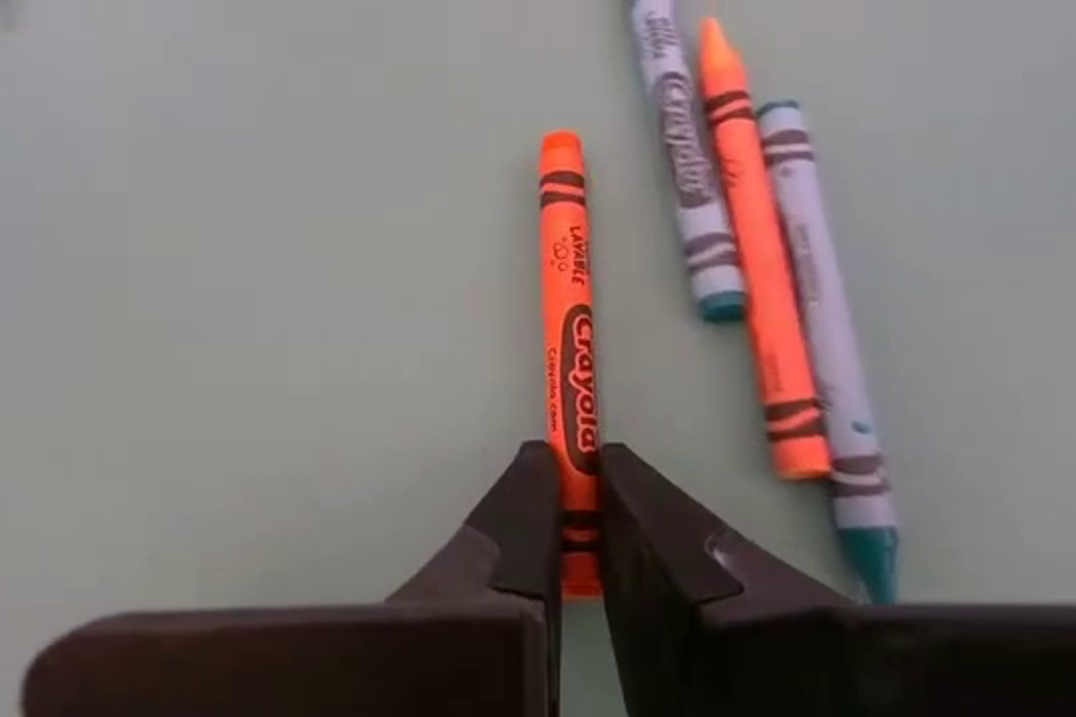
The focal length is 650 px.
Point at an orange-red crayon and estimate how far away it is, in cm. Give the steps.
Location: (568, 337)
Opposite edges: (557, 132), (581, 599)
Apparent size = sqrt((581 - 557)**2 + (599 - 132)**2) = 468 px
Actual size ~ 8.1 cm
Depth = focal length * actual size / apparent size = 650 * 8.1 / 468 = 11.2 cm
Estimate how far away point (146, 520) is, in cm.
12.8
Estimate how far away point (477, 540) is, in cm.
7.1
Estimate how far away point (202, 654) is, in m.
0.035
